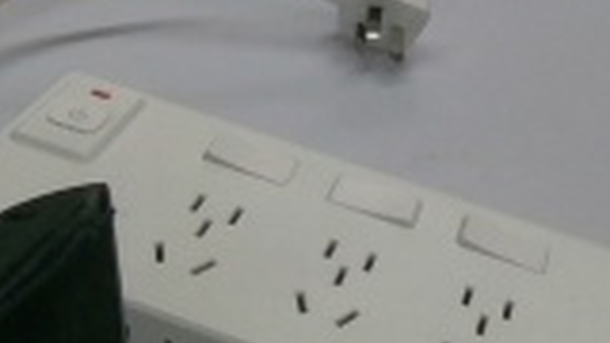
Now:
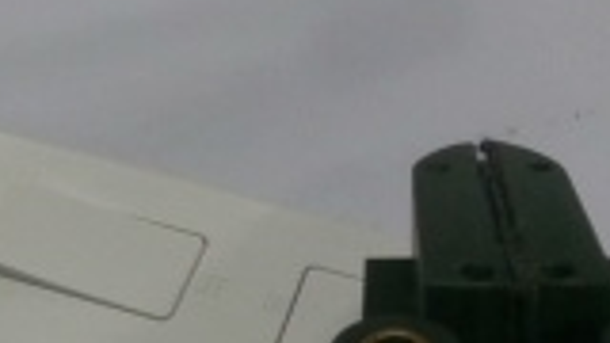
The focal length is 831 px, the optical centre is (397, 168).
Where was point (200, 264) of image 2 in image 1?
[296, 169]
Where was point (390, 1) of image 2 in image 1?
[375, 95]
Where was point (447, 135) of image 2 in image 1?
[400, 156]
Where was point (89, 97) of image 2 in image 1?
[225, 119]
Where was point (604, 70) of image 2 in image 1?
[481, 138]
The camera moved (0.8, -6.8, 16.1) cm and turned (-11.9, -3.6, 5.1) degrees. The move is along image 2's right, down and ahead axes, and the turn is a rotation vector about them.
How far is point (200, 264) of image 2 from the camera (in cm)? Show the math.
In image 1: (296, 169)
Lens distortion: small
Corrected for the turn = (296, 169) rotated by (11.9, 3.6, -5.1) degrees = (340, 1)
Parallax in y = 1 - 264 = -263 px
Pixels from centre = 1 - 168 = -167 px
Depth = (focal length × move down - pixels from centre × move ahead) / parallax = (831 × (-6.8) - (-167) × 16.1) / (-263) = (-5650.8 - (-2688.7)) / (-263) = -2962.1 / (-263) = 11.3 cm
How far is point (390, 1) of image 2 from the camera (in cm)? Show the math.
In image 1: (375, 95)
Lens distortion: small
Corrected for the turn = (375, 95) rotated by (11.9, 3.6, -5.1) degrees = (413, -85)
Parallax in y = -85 - 1 = -86 px
Pixels from centre = -85 - 168 = -253 px
Depth = (focal length × move down - pixels from centre × move ahead) / parallax = (831 × (-6.8) - (-253) × 16.1) / (-86) = (-5650.8 - (-4073.3)) / (-86) = -1577.5 / (-86) = 18.3 cm
